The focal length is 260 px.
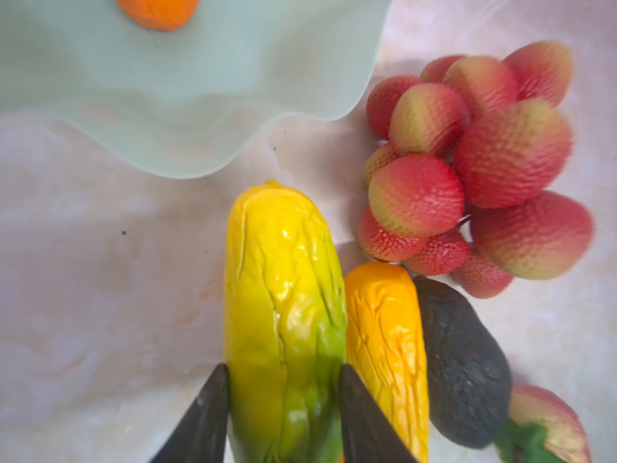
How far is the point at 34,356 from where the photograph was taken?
0.369 feet

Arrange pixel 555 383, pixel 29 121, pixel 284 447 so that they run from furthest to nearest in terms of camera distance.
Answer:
pixel 555 383, pixel 29 121, pixel 284 447

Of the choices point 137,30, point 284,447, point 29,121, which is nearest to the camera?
point 284,447

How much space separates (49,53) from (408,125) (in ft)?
0.619

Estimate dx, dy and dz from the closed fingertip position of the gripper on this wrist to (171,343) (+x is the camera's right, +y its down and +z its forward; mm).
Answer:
(-65, 6, 41)

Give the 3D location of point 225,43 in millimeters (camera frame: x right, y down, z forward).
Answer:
(-54, -112, 159)

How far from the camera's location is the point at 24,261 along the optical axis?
114mm

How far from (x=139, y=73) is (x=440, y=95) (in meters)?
0.160

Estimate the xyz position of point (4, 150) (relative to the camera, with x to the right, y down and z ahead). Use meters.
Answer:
(-0.153, -0.038, 0.115)

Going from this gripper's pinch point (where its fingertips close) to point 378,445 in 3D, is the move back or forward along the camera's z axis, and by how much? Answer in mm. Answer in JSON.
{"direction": "back", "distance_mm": 32}

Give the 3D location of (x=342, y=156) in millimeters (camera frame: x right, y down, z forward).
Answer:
(22, -49, 185)

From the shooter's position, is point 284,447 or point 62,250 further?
point 62,250

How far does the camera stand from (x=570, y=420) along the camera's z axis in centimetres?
17.0

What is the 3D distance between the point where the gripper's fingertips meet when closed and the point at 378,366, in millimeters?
61

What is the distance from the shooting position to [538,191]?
4.60 inches

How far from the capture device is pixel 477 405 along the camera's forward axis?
148mm

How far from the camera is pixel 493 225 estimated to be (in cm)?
13.0

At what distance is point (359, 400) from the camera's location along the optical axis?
7.5cm

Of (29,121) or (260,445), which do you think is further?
(29,121)

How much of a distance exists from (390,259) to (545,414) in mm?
127

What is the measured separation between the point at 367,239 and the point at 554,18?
0.329 m

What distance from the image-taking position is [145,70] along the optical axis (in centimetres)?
14.0

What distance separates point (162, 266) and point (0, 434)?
97 mm

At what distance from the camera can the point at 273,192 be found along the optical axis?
0.090 metres

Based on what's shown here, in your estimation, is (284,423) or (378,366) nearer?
(284,423)

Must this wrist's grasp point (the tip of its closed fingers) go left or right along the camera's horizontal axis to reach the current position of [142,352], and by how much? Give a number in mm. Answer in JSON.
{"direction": "left", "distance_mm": 78}
